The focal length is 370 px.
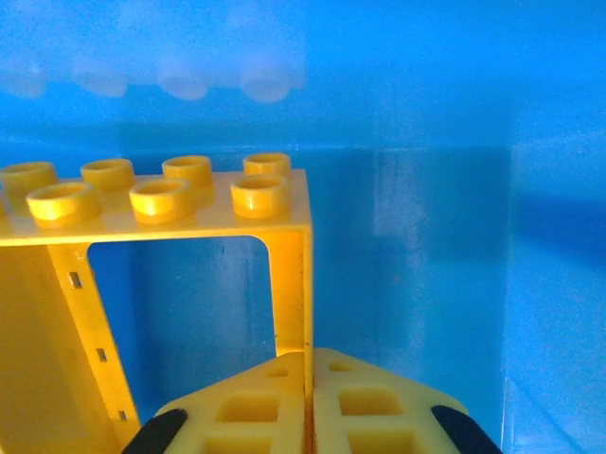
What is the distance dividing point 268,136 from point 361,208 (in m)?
0.04

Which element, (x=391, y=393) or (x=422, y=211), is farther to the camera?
(x=422, y=211)

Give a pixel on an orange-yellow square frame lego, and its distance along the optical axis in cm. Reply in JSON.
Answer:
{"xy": [189, 214], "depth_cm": 6.4}

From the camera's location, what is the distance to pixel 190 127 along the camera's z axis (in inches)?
4.56

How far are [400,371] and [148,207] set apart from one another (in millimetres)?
101

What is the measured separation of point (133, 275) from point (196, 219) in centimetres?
7.5

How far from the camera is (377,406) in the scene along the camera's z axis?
72 millimetres

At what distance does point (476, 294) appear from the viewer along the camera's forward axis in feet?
0.39

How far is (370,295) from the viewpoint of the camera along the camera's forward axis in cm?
12.1

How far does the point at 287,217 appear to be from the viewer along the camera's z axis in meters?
0.06

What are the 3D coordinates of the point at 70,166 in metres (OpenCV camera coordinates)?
(-0.075, -0.019, 0.117)

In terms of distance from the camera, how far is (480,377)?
0.395 feet

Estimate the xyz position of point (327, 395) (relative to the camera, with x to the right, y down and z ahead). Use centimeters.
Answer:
(0.4, 3.1, 6.7)

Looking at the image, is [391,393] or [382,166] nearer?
[391,393]

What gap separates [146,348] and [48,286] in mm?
52

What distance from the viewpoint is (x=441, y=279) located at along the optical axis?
118 millimetres

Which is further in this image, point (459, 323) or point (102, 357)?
point (459, 323)

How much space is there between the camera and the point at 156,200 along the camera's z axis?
0.06 m
